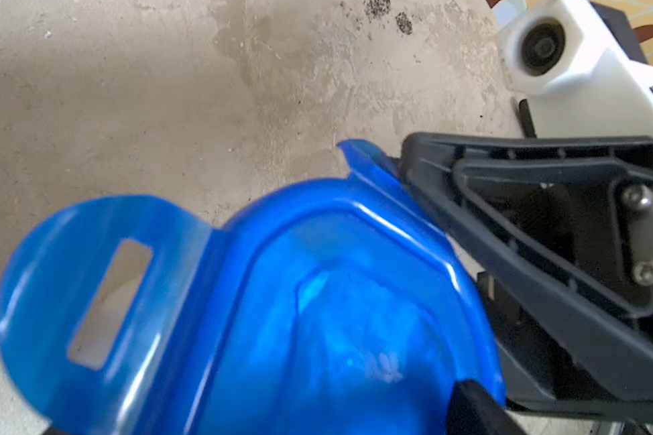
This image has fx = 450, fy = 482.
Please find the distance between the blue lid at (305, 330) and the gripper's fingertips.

2.3 cm

